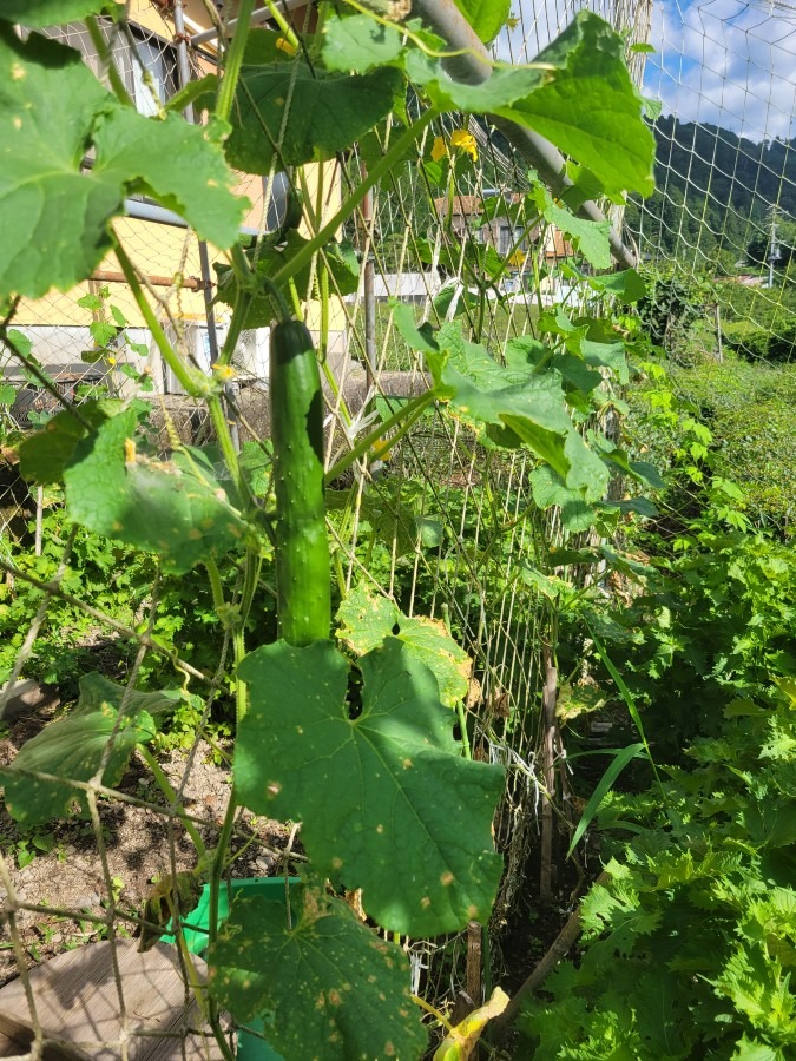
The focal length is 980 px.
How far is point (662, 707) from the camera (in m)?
2.073
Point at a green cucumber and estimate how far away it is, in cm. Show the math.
Position in the image: (298, 486)
Endpoints: (291, 321), (306, 644)
Apparent span = √((306 − 291)² + (644 − 321)²) = 323 px
Real span ≈ 24.3 cm
Depth = focal length × real span ÷ apparent span = 980 × 24.3 ÷ 323 = 73.7 cm
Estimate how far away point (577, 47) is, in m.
0.671
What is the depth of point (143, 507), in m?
0.676
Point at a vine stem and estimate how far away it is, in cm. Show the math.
Position in the image: (356, 197)
Endpoints: (278, 284), (434, 107)
Apparent span = √((434 − 278)² + (284 − 107)²) = 236 px
Real span ≈ 17.1 cm
Depth = focal length × real span ÷ apparent span = 980 × 17.1 ÷ 236 = 71.0 cm
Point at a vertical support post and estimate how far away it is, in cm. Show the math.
Position in the image: (548, 773)
Endpoints: (546, 903), (548, 646)
Apparent span = √((548 − 546)² + (903 − 646)²) = 257 px
Real span ≈ 44.7 cm
Depth = focal length × real span ÷ apparent span = 980 × 44.7 ÷ 257 = 170.5 cm
